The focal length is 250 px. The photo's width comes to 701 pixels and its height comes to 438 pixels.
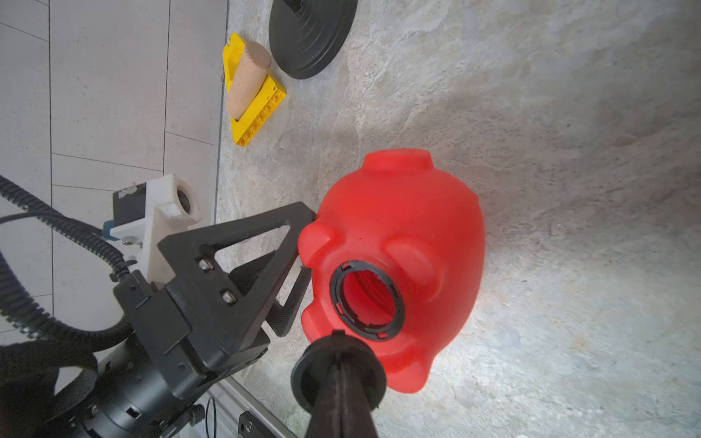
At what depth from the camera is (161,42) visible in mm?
404

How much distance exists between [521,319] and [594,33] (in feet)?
0.564

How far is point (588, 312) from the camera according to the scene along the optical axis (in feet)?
0.494

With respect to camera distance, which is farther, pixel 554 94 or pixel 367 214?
pixel 554 94

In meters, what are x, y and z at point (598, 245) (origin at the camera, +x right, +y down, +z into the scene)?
(0.156, 0.007, 0.147)

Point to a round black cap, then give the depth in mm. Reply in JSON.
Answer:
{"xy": [364, 375], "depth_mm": 82}

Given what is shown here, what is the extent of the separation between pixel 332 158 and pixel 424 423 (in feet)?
0.811

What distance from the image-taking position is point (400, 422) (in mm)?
225

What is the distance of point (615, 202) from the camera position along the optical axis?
0.469 feet

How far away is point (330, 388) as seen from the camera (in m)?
0.076

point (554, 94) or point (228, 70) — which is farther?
point (228, 70)

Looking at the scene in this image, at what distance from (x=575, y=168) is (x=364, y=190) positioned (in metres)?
0.142

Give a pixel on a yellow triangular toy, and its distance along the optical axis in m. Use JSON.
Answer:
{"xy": [257, 115], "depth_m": 0.314}

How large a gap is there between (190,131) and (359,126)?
0.363 meters

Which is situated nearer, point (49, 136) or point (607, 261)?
point (607, 261)

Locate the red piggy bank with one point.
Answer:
(409, 227)

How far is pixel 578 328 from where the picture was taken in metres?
0.153

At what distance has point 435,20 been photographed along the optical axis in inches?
7.87

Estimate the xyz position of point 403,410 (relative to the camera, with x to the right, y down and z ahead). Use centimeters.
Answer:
(5.9, 15.0, 22.2)

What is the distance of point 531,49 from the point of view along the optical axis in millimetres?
165
